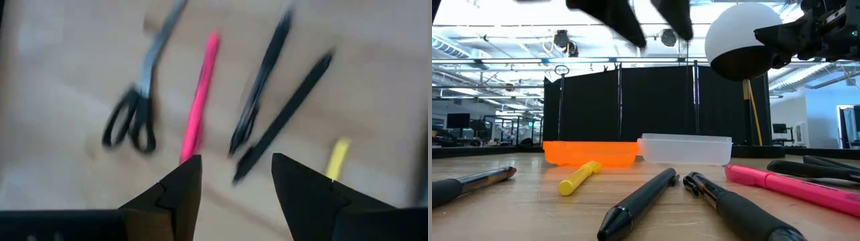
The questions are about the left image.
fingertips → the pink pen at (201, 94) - 11.2 cm
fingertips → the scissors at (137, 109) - 15.7 cm
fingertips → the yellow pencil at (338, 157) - 11.0 cm
